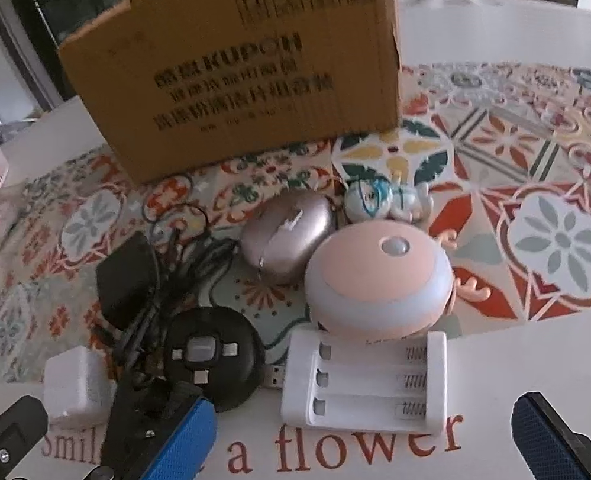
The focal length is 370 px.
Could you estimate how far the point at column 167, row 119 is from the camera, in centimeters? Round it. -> roughly 25 centimeters
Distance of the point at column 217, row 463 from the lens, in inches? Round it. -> roughly 6 inches
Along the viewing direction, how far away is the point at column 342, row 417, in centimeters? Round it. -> roughly 15 centimeters
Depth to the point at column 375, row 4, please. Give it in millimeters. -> roughly 183 millimeters
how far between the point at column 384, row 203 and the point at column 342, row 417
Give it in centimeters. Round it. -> roughly 12 centimeters
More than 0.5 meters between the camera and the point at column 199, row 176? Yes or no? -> no
